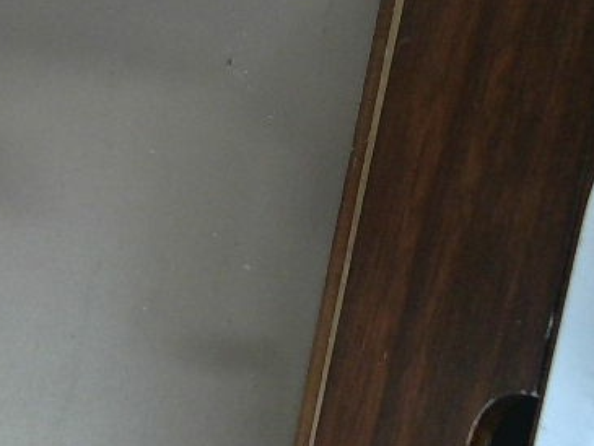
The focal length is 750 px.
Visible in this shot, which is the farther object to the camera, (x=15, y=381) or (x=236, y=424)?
(x=236, y=424)

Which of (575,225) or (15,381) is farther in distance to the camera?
(15,381)

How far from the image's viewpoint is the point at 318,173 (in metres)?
0.28

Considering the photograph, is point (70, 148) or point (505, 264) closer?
point (505, 264)

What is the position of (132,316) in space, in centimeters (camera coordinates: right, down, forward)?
(-5.5, 3.2, 25.5)

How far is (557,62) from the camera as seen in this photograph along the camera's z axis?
0.19 meters

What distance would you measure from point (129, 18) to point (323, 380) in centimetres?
14.1

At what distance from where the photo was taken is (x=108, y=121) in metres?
0.24

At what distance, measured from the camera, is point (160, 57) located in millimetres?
247

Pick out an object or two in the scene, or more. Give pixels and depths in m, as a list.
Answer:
- drawer (524,179): 0.196 m

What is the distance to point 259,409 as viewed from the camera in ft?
0.92

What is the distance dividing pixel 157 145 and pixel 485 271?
115mm

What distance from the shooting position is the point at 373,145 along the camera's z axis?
26.7 centimetres

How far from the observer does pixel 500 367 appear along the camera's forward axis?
0.19 m

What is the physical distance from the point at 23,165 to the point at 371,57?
12.7cm

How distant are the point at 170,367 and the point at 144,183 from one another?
6.5cm

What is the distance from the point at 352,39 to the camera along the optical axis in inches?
10.81

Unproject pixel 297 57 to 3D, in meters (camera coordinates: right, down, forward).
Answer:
(0.000, -0.058, 0.267)
